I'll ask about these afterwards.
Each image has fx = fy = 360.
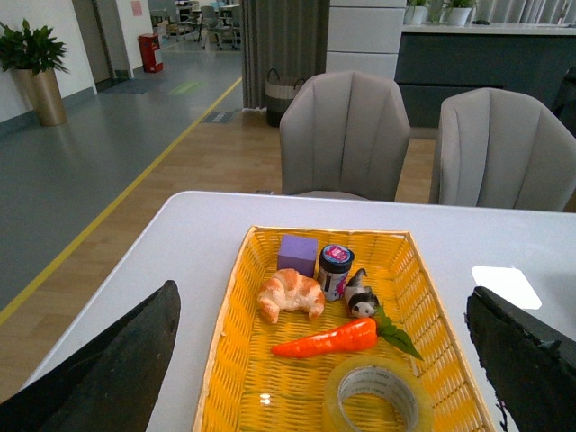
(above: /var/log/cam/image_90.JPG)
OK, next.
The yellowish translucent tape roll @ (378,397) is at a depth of 43 cm.
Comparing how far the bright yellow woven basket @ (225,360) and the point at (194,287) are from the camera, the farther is the point at (194,287).
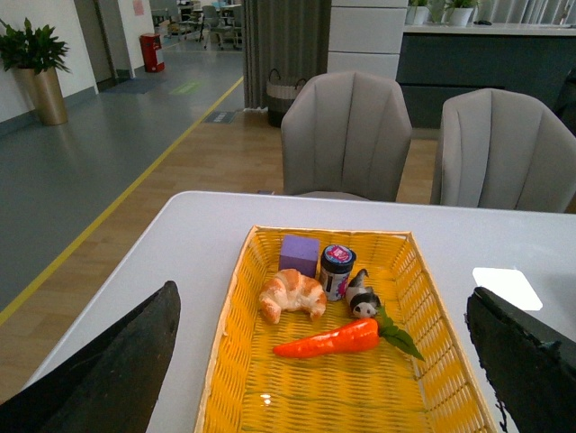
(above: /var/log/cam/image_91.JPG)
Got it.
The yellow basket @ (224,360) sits 40 cm from the camera.
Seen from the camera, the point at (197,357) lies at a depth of 48 cm.
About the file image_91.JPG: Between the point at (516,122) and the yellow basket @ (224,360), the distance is 103 cm.
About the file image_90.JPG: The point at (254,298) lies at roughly 54 cm from the camera.
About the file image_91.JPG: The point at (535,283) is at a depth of 62 cm.
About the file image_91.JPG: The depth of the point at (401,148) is 106 cm.
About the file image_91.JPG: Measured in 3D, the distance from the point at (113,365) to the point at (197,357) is 44 cm.
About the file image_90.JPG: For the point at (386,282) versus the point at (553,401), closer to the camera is the point at (553,401).
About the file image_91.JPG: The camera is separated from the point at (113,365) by 7 cm.
